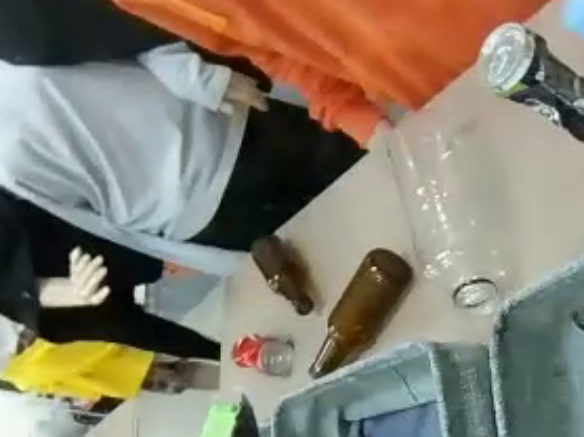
Which sits closer to the camera, the spot at pixel column 534, row 427 or the spot at pixel column 43, row 97, in this frame?
Answer:
the spot at pixel column 534, row 427
Which sits closer to the camera, the spot at pixel column 135, row 261 or the spot at pixel column 421, row 219, in this frame?
Answer:
the spot at pixel column 421, row 219
Which sits closer to the camera, the spot at pixel column 450, row 61 or the spot at pixel column 3, row 192, in this frame?
Answer:
the spot at pixel column 450, row 61
If you stretched a string from the spot at pixel column 135, row 261 straight to the spot at pixel column 3, row 192, how long would it be (m)?
Answer:
0.28 m
What's the z-distance of the spot at pixel column 40, row 381 from the camera (m)?
Answer:
2.44 m
Any idea how far the spot at pixel column 43, row 97 is from the spot at pixel column 534, row 427 (m)?
Answer:
1.00 m
